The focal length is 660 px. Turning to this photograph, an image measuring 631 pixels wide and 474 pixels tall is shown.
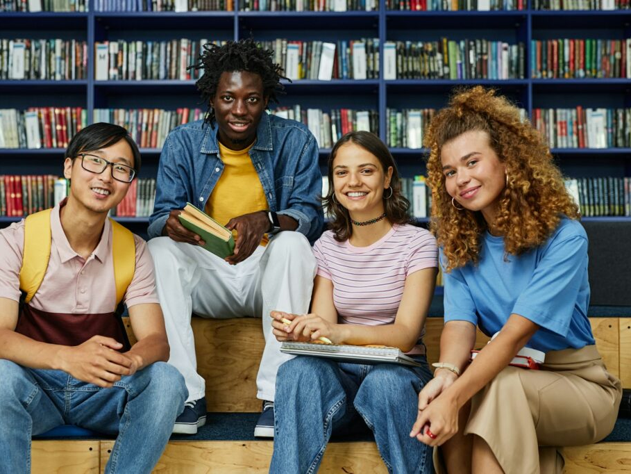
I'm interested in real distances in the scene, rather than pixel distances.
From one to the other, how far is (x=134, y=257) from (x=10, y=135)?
2648 mm

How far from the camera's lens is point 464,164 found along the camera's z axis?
1493mm

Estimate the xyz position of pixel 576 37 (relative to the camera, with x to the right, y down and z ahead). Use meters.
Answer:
(1.63, -1.24, 4.16)

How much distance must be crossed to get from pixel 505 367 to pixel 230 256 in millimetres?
795

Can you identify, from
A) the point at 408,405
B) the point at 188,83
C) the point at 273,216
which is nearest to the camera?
the point at 408,405

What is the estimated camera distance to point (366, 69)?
3899mm

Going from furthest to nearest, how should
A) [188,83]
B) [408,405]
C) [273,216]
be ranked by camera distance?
1. [188,83]
2. [273,216]
3. [408,405]

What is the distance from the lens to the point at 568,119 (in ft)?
12.9

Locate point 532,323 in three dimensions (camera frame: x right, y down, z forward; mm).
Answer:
(458, 183, 1406)

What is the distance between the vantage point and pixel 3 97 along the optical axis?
418 cm

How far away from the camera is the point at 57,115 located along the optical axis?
3.89 metres

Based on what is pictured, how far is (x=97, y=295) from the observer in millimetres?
1664

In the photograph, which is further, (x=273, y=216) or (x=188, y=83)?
(x=188, y=83)

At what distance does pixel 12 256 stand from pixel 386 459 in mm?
1003

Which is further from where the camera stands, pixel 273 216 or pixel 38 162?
pixel 38 162

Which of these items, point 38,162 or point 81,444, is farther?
point 38,162

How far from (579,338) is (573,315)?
53mm

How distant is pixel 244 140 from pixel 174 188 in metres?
0.27

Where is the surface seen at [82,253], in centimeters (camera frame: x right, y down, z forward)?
(-59, 4, 168)

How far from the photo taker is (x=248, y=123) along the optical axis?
2.10 m

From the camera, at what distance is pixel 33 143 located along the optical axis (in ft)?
12.8

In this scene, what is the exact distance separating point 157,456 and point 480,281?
842 mm

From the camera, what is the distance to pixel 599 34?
4.14 m
